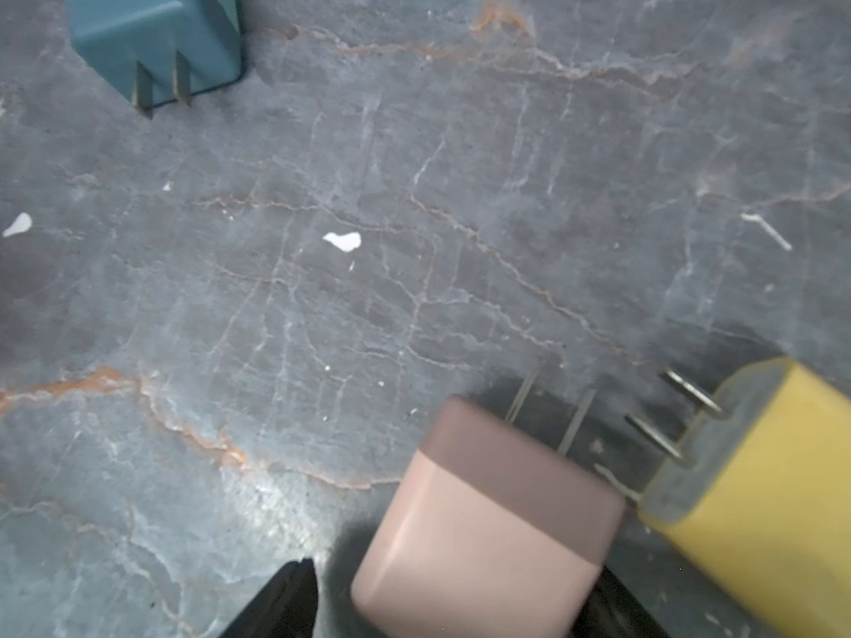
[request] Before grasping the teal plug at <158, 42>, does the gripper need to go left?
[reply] Yes.
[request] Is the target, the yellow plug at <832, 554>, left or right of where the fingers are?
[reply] Right.
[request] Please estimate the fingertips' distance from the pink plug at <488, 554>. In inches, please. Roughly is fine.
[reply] About 1 in.
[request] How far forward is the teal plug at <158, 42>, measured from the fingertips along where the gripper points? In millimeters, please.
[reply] About 81 mm.
